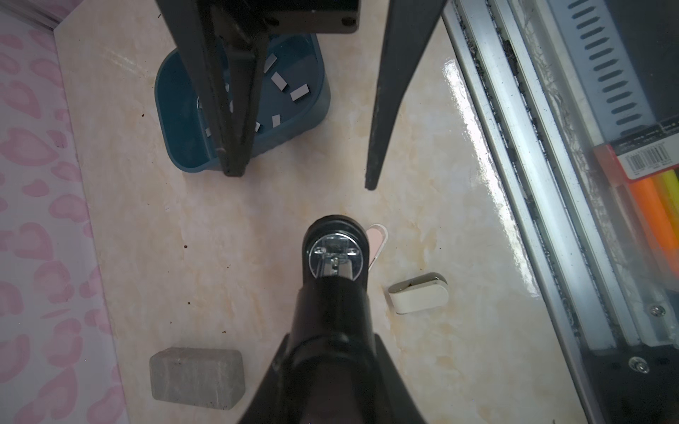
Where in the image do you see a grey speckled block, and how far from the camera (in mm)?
(196, 378), 356 mm

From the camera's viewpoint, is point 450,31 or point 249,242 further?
point 249,242

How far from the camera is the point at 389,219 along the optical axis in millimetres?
302

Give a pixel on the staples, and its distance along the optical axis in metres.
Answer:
[299,92], 0.331 metres

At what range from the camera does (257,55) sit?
0.12 metres

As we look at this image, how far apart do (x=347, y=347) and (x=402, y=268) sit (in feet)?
0.82

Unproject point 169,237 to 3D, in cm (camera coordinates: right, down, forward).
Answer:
(-28.3, 4.3, 42.0)

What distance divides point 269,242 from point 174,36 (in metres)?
0.29

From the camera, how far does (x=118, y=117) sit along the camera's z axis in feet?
1.52

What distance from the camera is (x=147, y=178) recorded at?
43.8 cm

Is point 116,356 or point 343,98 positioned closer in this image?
point 343,98

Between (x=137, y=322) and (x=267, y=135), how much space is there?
1.423 feet

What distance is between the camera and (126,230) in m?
0.46

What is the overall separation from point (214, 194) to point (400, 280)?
1.019 ft

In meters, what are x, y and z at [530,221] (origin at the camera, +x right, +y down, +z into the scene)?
(0.215, 0.010, 0.255)

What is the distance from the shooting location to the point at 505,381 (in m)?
0.26

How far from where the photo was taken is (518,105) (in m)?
0.26

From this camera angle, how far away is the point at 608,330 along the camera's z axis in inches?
9.32

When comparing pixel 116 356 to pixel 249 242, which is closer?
pixel 249 242
